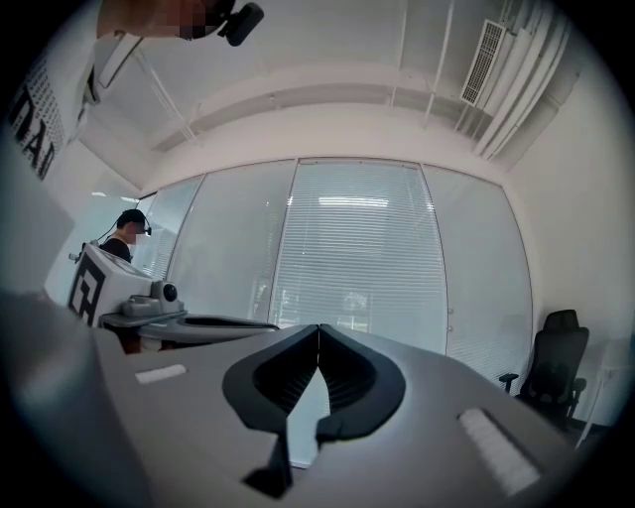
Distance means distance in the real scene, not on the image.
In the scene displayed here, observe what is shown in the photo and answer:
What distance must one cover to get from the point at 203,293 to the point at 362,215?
1.143 meters

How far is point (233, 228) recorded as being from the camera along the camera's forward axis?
934mm

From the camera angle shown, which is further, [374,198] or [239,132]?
[239,132]

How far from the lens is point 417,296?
72.7 cm

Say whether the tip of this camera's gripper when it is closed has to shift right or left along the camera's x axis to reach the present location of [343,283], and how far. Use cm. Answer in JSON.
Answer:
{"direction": "right", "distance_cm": 14.1}

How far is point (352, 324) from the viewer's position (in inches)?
28.11

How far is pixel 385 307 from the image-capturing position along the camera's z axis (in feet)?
2.380

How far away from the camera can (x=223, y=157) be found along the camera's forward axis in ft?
3.781

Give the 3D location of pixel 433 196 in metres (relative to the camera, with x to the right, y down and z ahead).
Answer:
(0.803, -0.384, 0.868)

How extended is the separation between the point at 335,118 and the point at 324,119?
106mm

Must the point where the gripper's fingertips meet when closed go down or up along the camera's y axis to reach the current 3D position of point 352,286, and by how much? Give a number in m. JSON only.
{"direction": "down", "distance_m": 0.129}

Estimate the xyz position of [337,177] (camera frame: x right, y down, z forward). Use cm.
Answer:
(13.4, -51.6, 97.1)

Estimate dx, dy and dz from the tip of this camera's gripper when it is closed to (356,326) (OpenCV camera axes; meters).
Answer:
(0.203, 0.332, 0.602)

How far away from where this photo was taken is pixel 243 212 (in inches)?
37.70

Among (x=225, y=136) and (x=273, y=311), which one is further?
(x=225, y=136)

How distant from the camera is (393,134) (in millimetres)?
1045

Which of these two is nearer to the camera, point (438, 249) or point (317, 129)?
point (438, 249)

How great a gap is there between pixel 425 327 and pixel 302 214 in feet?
3.203

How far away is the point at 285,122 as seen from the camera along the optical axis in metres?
1.204

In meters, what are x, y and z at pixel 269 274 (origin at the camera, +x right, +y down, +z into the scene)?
(-0.279, 0.129, 0.826)

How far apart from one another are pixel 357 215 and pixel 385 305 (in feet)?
1.755

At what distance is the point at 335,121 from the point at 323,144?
384 millimetres

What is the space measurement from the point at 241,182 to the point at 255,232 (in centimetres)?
49.0

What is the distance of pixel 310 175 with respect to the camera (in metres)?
0.993

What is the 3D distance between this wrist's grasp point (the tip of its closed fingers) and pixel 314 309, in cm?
69.4
